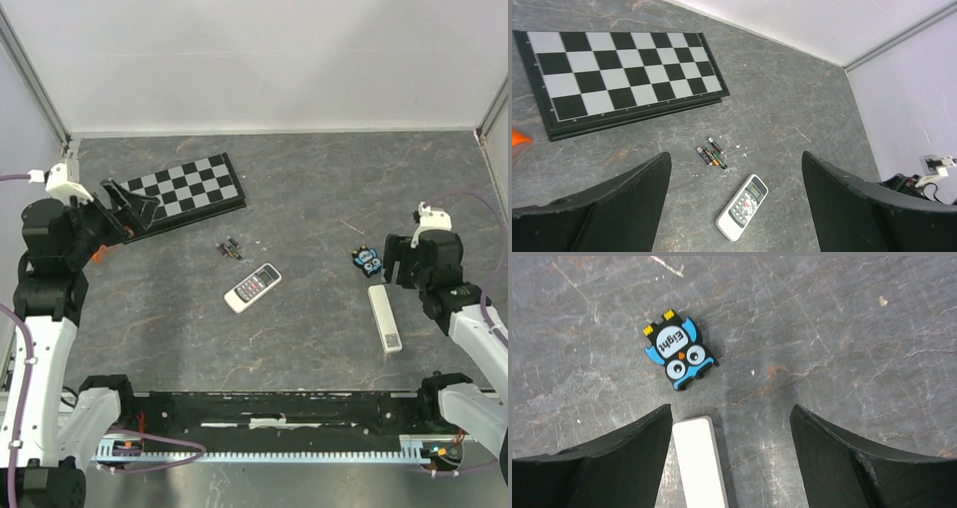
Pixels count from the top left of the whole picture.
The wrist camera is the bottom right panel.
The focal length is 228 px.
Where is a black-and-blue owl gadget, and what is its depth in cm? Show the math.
Pixel: (679, 351)
Endpoints: (659, 323), (700, 378)
Apparent size = √((700 − 659)² + (378 − 323)²) = 69 px
True size ≈ 6.4 cm
Depth = focal length × true size / apparent size = 228 × 6.4 / 69 = 21.1 cm
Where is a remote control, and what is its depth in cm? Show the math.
Pixel: (699, 463)
Endpoints: (679, 468), (719, 460)
Apparent size = √((719 − 679)² + (468 − 460)²) = 41 px
True size ≈ 3.8 cm
Depth = focal length × true size / apparent size = 228 × 3.8 / 41 = 21.1 cm
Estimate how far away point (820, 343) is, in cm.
22.2
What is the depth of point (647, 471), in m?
0.10
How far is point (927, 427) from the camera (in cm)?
21.5
